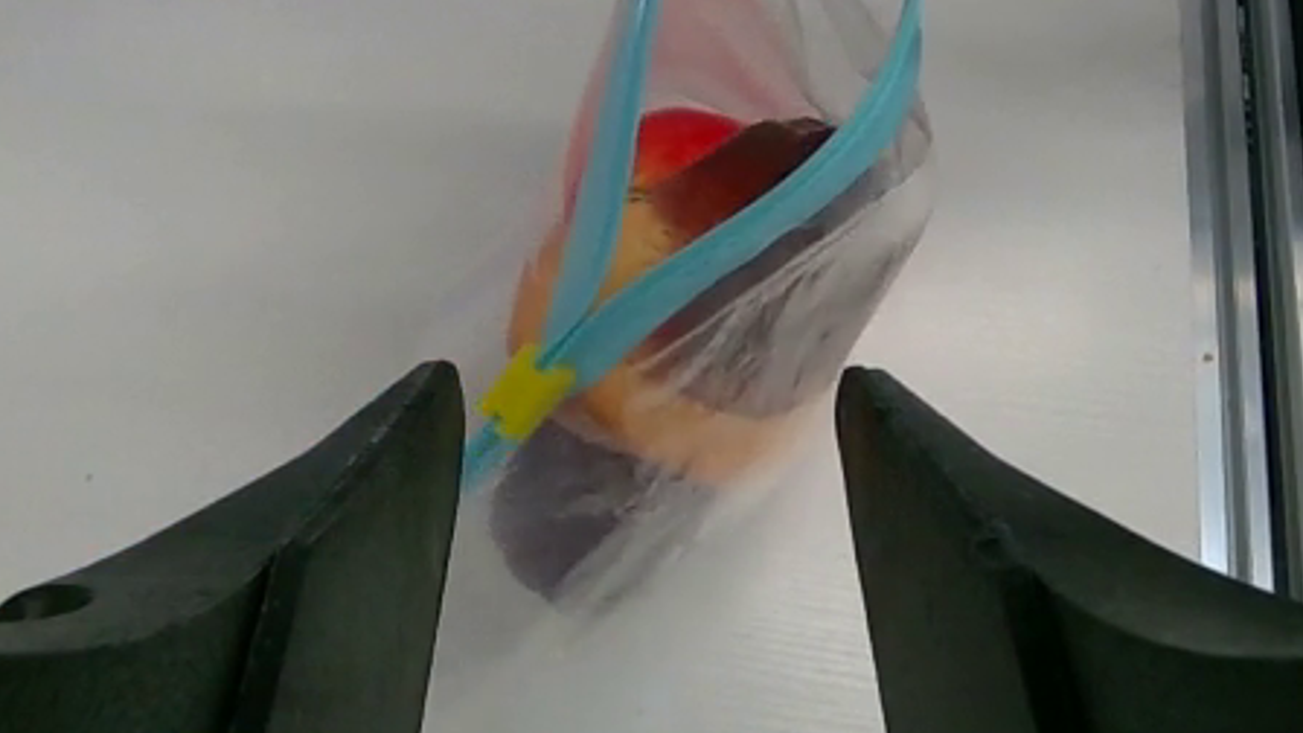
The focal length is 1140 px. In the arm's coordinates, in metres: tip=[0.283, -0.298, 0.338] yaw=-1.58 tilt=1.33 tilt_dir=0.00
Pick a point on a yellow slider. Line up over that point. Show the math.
Yellow slider: pixel (519, 394)
Where the gripper would land: (704, 678)
Error right in the image ~ -0.026 m
Error up in the image ~ 0.014 m
Image right, in the arm's axes = (cos(yaw), sin(yaw)) = (cos(-1.58), sin(-1.58)) = (-0.009, -1.000)
Image up, in the arm's axes = (-sin(yaw), cos(yaw)) = (1.000, -0.009)
Move = error right * image right + error up * image up = -0.026 * (-0.009, -1.000) + 0.014 * (1.000, -0.009) = (0.014, 0.026) m
Goal = tip + move = (0.283, -0.298) + (0.014, 0.026) = (0.297, -0.272) m
Distance to move = sqrt(0.014**2 + 0.026**2) = 0.030 m
Already lined up (within 0.02 m)? 0.030 >= 0.02, so no
